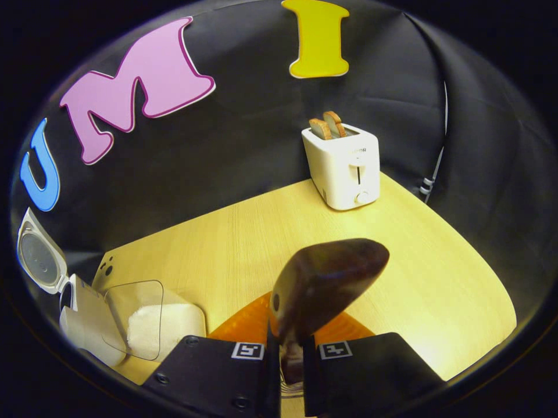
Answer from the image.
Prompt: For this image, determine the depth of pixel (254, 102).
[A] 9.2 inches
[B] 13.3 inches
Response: [B]

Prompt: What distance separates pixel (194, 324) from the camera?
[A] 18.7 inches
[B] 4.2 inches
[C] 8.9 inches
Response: [C]

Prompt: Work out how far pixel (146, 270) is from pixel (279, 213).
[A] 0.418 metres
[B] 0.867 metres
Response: [A]

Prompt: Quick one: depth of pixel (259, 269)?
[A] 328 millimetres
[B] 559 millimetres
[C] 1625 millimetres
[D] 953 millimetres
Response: [A]

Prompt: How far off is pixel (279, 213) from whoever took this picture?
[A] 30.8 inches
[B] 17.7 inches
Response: [B]

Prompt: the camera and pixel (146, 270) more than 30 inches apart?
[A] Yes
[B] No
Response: [B]

